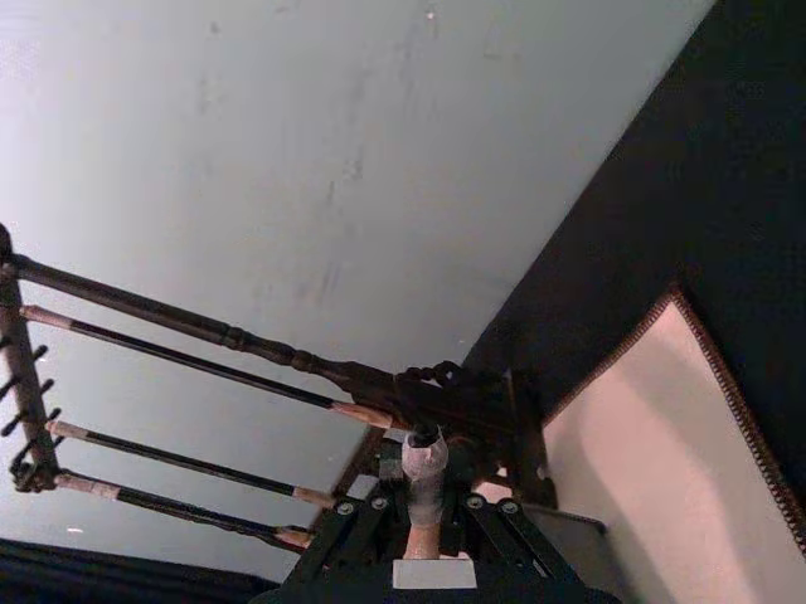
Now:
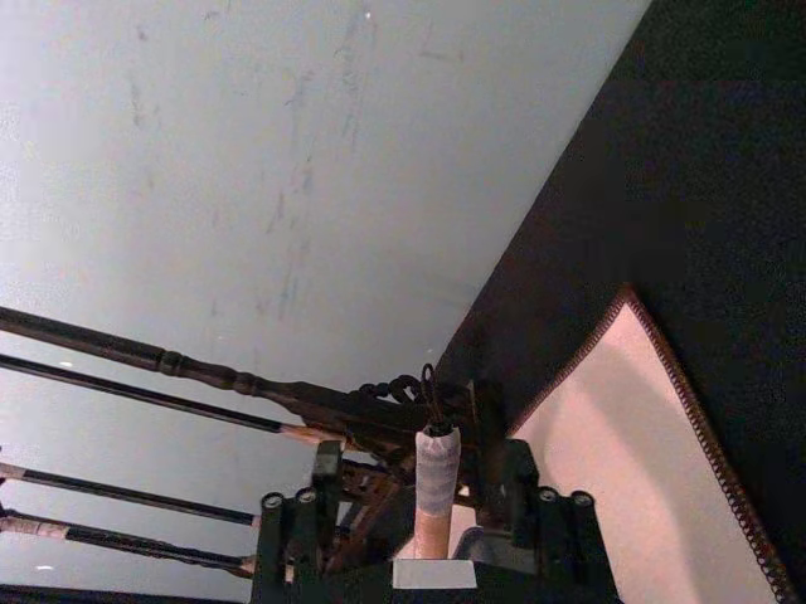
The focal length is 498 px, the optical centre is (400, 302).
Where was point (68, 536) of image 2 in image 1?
[119, 497]
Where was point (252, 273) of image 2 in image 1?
[298, 259]
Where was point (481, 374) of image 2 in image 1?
[518, 364]
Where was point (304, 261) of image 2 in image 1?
[348, 249]
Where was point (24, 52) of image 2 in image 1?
[104, 41]
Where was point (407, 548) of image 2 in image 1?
hidden
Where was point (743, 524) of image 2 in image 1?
[784, 505]
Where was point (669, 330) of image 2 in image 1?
[714, 328]
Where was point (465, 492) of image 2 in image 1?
[502, 473]
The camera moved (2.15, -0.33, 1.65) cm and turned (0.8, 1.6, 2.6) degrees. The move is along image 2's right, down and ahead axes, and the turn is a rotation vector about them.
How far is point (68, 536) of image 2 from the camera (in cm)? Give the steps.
Match in image 1: (119, 497)
Lens distortion: small
With the camera's turn undone = (119, 497) rotated by (-0.8, -1.6, -2.6) degrees = (108, 521)
Parallax in x = 108 - 68 = 40 px
Pixels from centre = 108 - 400 = -292 px
Depth = (focal length * move right - pixels from centre * move ahead) / parallax = (498 * 2.15 - (-292) * 1.65) / 40 = (1070.7 - (-481.8)) / 40 = 1552.5 / 40 = 38.8 cm
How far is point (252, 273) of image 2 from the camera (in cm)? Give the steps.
Match in image 1: (298, 259)
Lens distortion: small
With the camera's turn undone = (298, 259) rotated by (-0.8, -1.6, -2.6) degrees = (282, 271)
Parallax in x = 282 - 252 = 30 px
Pixels from centre = 282 - 400 = -118 px
Depth = (focal length * move right - pixels from centre * move ahead) / parallax = (498 * 2.15 - (-118) * 1.65) / 30 = (1070.7 - (-194.7)) / 30 = 1265.4 / 30 = 42.2 cm
